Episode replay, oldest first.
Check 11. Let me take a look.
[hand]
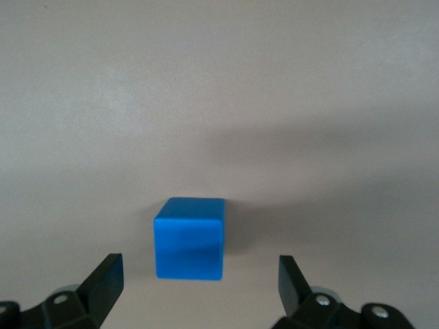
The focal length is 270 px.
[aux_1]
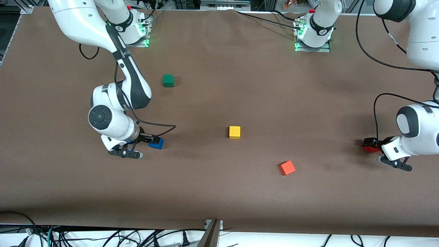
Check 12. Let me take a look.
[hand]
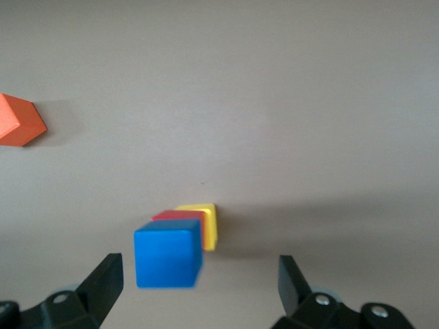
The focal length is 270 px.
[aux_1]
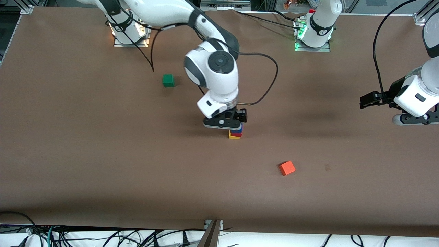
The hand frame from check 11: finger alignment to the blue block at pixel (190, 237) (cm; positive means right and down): (-1.1, -0.5)
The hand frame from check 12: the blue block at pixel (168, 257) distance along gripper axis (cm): 4.3
